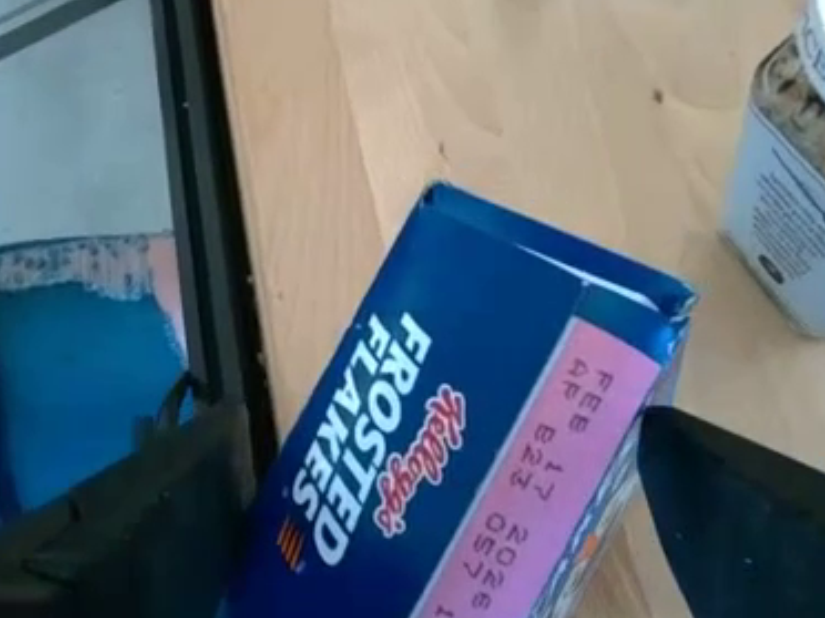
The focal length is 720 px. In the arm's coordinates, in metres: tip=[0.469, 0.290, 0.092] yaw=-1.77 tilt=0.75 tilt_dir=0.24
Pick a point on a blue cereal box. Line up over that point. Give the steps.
Blue cereal box: pixel (444, 488)
Going straight down, the gripper lands at: (454, 437)
Gap right in the image ≈ 0.005 m
Gap up in the image ≈ -0.009 m
Image right, in the arm's axes = (cos(yaw), sin(yaw)) = (cos(-1.77), sin(-1.77)) = (-0.198, -0.980)
Image up, in the arm's axes = (-sin(yaw), cos(yaw)) = (0.980, -0.198)
Move = gap right × image right + gap up × image up = 0.005 × (-0.198, -0.980) + (-0.009) × (0.980, -0.198) = (-0.010, -0.003) m
New position = tip + move = (0.469, 0.290) + (-0.010, -0.003) = (0.459, 0.287) m
Distance to move = √((-0.010)² + (-0.003)²) = 0.010 m
Lined up before moving (within 0.02 m)? 0.010 < 0.02, so yes
